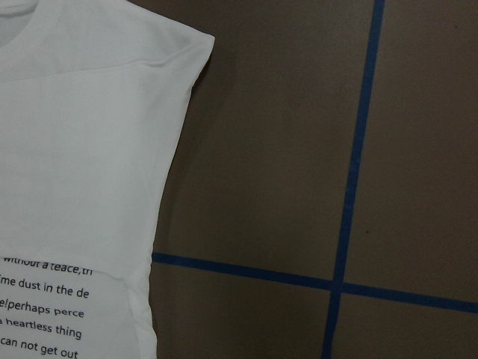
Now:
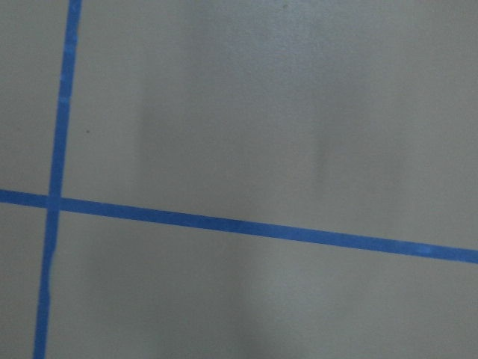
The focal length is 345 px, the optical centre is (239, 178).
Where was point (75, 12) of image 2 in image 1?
[359, 141]
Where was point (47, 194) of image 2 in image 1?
[332, 279]
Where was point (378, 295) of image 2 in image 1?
out of view
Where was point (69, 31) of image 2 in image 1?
[354, 155]
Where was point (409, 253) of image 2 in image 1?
out of view
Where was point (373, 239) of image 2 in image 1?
out of view
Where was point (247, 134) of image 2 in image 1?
out of view
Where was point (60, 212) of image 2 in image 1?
[341, 293]
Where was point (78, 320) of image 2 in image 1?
out of view
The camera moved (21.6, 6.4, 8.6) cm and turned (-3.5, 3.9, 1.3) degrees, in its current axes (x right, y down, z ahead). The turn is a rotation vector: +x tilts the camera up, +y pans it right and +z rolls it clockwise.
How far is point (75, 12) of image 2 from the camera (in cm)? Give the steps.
Same point in image 1: (359, 141)
Lens distortion: small
Without the rotation = (359, 141) rotated by (3.5, -3.9, -1.3) degrees = (333, 118)
Shift in x = 333 - 75 = 258 px
Pixels from centre = 333 - 239 = 94 px
Depth = (focal length * move right - pixels from centre * move ahead) / shift = (345 * 21.6 - 94 * 8.6) / 258 = (7452 - 808.4) / 258 = 6643.6 / 258 = 25.8 cm
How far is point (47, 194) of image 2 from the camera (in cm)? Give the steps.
Same point in image 1: (332, 279)
Lens distortion: small
Without the rotation = (332, 279) rotated by (3.5, -3.9, -1.3) degrees = (308, 253)
Shift in x = 308 - 47 = 261 px
Pixels from centre = 308 - 239 = 69 px
Depth = (focal length * move right - pixels from centre * move ahead) / shift = (345 * 21.6 - 69 * 8.6) / 261 = (7452 - 593.4) / 261 = 6858.6 / 261 = 26.3 cm
